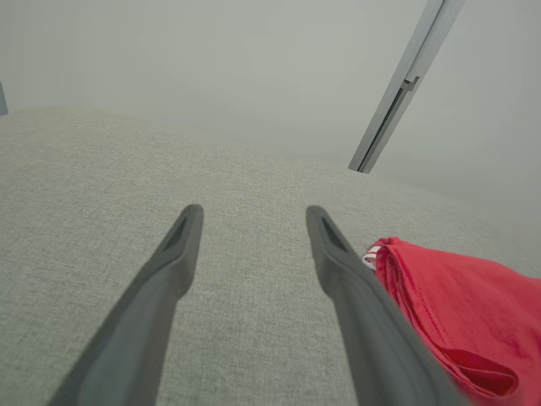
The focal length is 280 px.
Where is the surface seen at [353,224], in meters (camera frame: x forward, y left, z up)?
(0.296, -0.088, -0.023)

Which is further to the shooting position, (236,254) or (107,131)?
(107,131)

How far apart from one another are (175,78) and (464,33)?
2.135 ft

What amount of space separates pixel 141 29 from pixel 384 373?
0.748 m

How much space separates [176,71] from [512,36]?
2.457 feet

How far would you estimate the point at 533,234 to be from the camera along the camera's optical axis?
1.380ft

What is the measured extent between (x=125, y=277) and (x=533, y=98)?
90.3 centimetres

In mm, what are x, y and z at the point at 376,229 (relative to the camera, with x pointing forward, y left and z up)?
(300, -114, -28)

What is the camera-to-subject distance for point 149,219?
0.229 m

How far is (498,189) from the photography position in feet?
2.546

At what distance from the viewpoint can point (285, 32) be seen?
1.913 ft

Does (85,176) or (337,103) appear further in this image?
(337,103)

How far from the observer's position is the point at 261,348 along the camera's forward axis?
0.171 m

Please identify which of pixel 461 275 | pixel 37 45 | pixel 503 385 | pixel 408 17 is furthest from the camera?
pixel 37 45

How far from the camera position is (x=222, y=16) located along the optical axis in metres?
0.570

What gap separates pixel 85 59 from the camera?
63.4 cm

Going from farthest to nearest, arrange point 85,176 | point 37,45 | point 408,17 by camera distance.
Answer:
point 37,45 → point 408,17 → point 85,176

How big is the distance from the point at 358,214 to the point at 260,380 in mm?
211

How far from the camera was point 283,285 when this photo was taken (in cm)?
21.1

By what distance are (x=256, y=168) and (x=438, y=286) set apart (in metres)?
0.231

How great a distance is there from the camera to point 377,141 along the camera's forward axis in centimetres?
73.0

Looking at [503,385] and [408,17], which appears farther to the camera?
[408,17]

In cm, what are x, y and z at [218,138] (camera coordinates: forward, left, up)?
(42.0, 7.9, 9.9)
